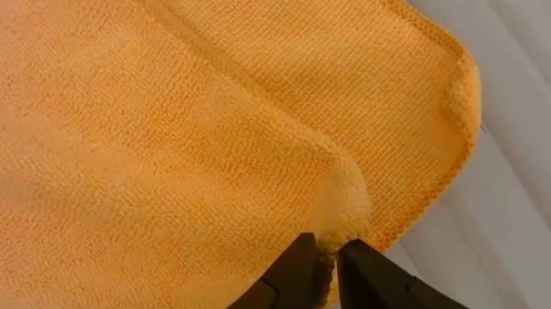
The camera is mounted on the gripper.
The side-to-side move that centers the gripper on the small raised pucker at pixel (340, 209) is 0.3 centimetres right.
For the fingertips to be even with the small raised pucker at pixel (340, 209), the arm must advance 0.9 centimetres.
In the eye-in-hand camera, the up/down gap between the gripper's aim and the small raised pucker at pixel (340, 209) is 0.8 centimetres up.
